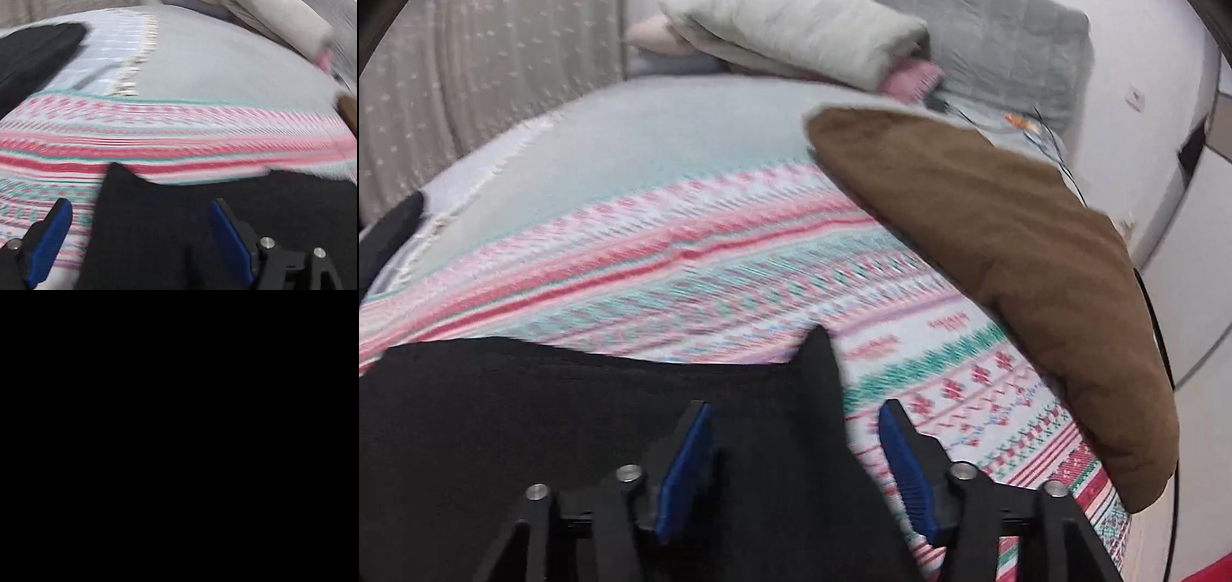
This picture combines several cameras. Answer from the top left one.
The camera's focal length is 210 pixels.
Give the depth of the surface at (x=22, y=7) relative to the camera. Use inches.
38.8 inches
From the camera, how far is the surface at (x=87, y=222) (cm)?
17.2 centimeters
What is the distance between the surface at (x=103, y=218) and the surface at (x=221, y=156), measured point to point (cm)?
17.4 centimeters
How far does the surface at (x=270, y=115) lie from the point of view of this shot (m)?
0.379 meters
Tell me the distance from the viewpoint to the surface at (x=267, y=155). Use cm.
29.6 centimeters
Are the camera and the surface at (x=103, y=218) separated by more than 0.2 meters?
no
